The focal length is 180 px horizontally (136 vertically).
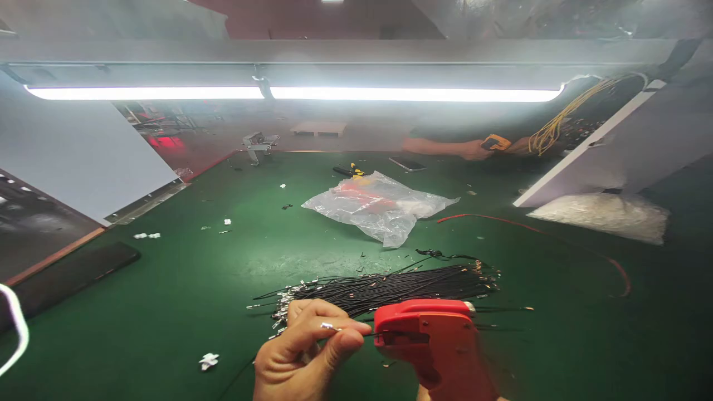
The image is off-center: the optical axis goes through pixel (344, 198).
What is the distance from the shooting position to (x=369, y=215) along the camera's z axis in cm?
36.1

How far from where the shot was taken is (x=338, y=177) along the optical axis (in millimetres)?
609

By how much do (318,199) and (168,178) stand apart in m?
0.478

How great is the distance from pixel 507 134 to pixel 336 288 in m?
0.895

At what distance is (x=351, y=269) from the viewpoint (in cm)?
30.4

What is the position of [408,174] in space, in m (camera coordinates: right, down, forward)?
(0.234, -0.119, 0.645)

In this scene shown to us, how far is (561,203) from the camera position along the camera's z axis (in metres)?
0.407

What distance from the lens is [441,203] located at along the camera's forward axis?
410 mm

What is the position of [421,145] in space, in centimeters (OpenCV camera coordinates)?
(35.2, -32.4, 80.5)

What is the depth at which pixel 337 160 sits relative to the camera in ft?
2.425

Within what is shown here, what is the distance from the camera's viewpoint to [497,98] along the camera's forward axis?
19.4cm

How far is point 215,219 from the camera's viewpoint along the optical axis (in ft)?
1.374

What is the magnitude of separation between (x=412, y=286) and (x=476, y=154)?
2.249 feet

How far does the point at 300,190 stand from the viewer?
0.536 metres

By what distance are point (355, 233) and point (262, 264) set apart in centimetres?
19.2

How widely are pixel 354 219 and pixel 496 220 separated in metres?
0.346

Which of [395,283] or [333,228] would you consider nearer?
[395,283]

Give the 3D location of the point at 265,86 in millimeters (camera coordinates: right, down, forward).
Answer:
(-83, -158, 185)

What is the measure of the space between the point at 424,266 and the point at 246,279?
0.303 metres
